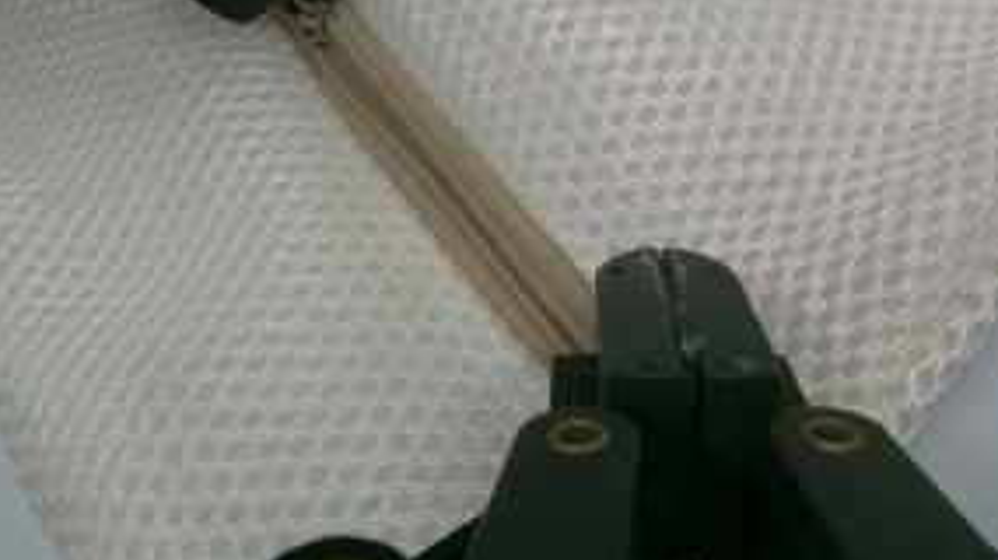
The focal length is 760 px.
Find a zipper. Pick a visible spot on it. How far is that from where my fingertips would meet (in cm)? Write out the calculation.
Where the fingertips would meet: pixel (675, 337), depth ≈ 11.2 cm
Zipper: pixel (520, 271), depth ≈ 10.4 cm
Forward = object depth - fingertip depth = 10.4 - 11.2 = -0.8 cm
Right of the fingertips ≈ -2.2 cm
Down from the fingertips ≈ -1.0 cm
Straight-line distance = √(forward² + right² + down²) = √((-0.8)² + (-2.2)² + (-1.0)²) = 2.5 cm
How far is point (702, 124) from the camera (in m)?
0.110
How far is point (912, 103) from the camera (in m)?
0.117
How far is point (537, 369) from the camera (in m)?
0.098
